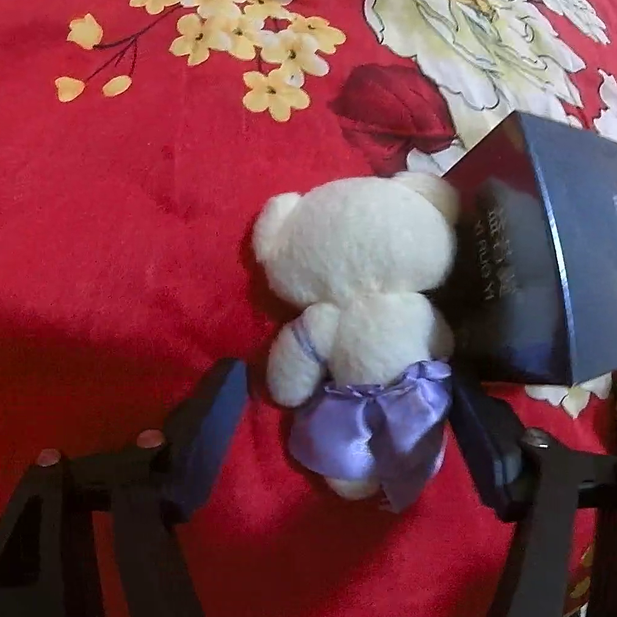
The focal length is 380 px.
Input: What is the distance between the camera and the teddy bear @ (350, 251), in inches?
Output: about 3.7 inches
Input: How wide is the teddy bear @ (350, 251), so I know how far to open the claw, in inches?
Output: about 2.0 inches
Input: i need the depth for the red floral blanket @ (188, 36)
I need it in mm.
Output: about 117 millimeters
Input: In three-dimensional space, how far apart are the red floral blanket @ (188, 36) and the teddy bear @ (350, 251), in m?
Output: about 0.109 meters
